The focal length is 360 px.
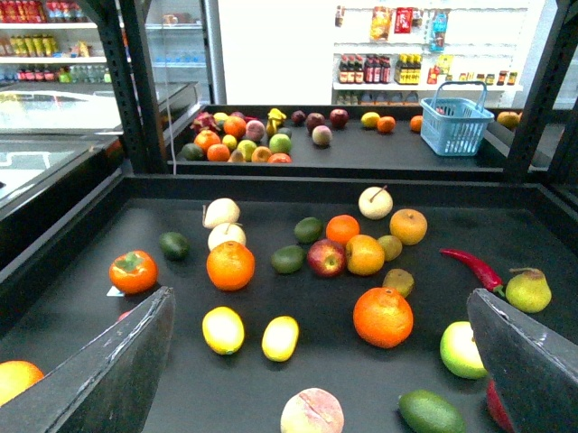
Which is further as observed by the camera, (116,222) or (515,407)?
(116,222)

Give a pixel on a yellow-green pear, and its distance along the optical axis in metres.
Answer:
(529,290), 0.664 metres

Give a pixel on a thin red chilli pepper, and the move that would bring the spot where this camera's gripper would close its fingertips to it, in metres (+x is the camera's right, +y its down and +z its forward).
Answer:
(476, 267), offset (0.390, 0.077, 0.660)

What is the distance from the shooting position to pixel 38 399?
0.206 feet

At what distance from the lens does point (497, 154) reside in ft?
4.018

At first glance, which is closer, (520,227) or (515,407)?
(515,407)

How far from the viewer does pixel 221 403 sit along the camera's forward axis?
52.8 centimetres

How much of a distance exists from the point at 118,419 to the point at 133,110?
41.63 inches

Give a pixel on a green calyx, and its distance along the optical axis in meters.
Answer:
[132, 269], 0.709 meters

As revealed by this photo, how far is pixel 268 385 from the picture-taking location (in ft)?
1.808

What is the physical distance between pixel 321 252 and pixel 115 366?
2.276 feet

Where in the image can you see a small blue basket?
(458,121)

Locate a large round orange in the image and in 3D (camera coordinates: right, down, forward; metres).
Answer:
[231,265], at (-0.113, 0.089, 0.710)

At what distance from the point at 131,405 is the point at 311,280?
2.245 ft

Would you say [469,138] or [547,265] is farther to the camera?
[469,138]

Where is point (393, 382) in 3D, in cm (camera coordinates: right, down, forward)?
(15.8, 24.7, 54.3)

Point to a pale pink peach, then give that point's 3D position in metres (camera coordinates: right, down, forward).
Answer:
(312,411), at (0.030, 0.251, 0.468)

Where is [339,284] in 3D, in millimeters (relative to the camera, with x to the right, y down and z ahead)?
(103, 131, 740)

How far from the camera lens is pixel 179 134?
4.501ft

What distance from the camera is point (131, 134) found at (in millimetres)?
1023

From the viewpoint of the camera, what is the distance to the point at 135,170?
1098 millimetres

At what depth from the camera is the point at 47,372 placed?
1.877 feet

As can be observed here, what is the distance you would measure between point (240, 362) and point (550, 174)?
102.3cm
